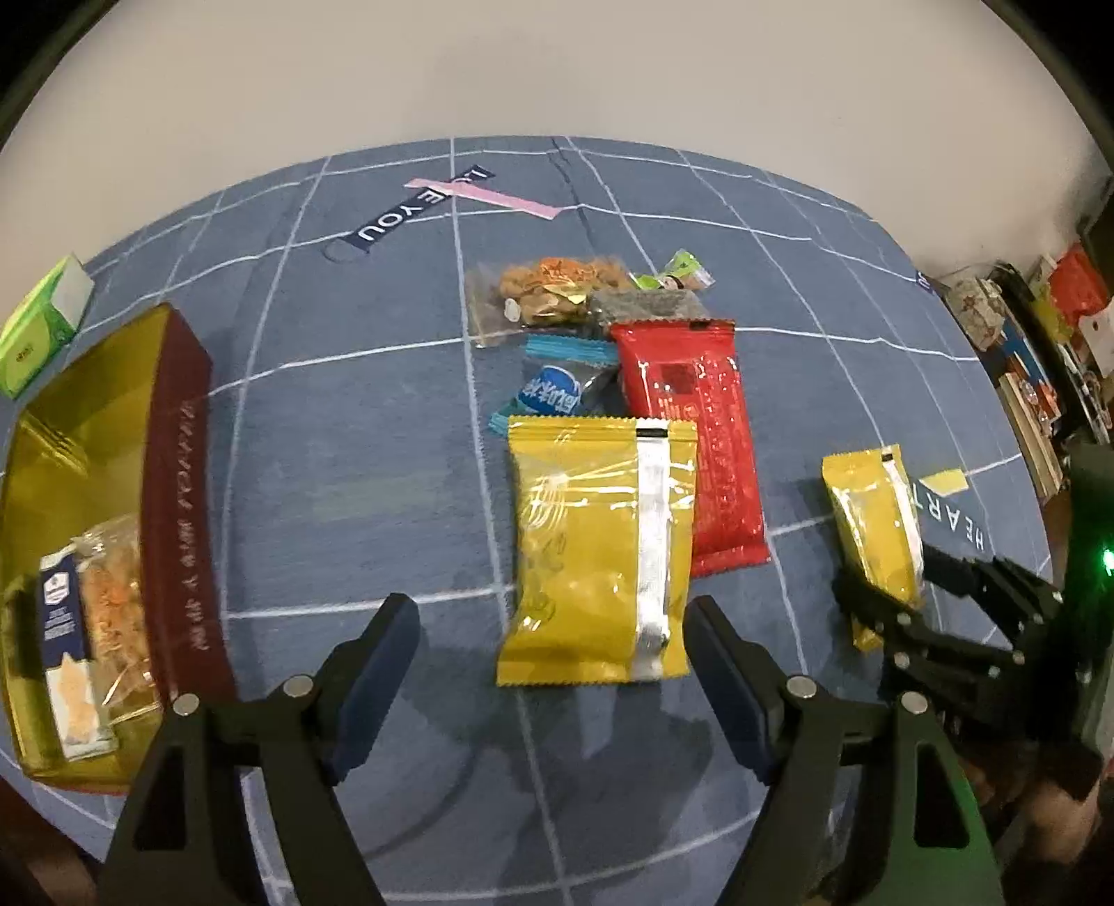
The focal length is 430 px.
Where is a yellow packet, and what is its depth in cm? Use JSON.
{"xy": [605, 488], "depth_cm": 15.3}
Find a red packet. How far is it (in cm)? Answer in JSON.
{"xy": [679, 369], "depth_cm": 17.0}
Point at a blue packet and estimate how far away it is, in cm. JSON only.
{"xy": [570, 372], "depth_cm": 17.4}
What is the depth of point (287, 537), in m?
0.158
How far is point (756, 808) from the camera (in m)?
0.127
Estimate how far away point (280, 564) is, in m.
0.153
